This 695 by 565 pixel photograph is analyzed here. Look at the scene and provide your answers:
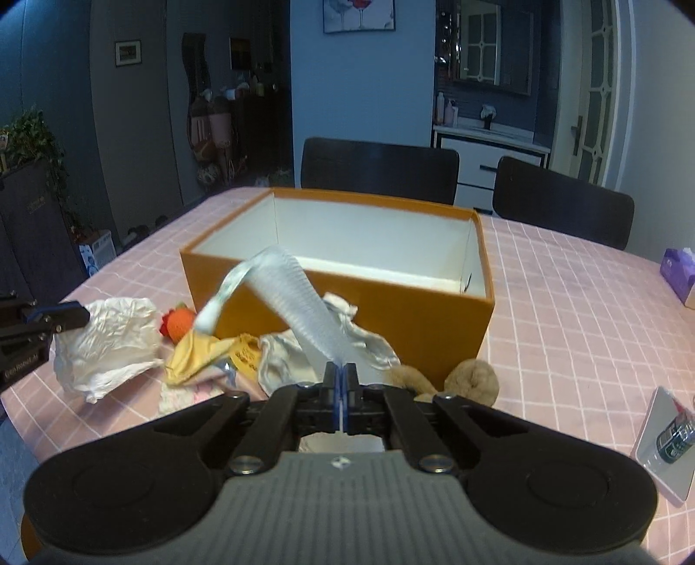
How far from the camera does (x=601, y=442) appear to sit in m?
0.223

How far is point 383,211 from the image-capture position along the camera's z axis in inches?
16.59

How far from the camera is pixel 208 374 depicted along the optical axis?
25.9 centimetres

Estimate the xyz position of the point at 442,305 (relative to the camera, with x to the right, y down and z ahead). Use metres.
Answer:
(0.075, 0.009, 0.237)

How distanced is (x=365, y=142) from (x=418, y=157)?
0.145 metres

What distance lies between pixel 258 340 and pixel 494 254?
43.2 centimetres

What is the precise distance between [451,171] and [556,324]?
48.4 cm

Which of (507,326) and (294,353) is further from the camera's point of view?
(507,326)

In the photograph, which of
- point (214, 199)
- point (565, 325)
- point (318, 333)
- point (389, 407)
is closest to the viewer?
point (389, 407)

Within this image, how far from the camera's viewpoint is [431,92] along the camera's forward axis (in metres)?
1.577

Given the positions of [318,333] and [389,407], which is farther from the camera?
[318,333]

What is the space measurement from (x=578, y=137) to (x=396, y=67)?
113.4cm

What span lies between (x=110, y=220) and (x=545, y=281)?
8.244ft

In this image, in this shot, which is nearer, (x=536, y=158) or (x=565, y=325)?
(x=565, y=325)

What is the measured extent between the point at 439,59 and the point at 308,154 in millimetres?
1739

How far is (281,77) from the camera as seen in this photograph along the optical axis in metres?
3.284

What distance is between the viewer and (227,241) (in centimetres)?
36.8

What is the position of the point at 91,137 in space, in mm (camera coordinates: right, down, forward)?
(-1691, -1048, 1517)

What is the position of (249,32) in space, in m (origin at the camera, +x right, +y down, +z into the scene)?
(-1.021, -2.843, 2.594)

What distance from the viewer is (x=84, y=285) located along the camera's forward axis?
448 mm

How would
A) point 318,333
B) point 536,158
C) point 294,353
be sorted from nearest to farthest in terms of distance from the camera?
point 318,333 → point 294,353 → point 536,158

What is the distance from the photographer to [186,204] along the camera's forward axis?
2618mm

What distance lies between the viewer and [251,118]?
2.741m
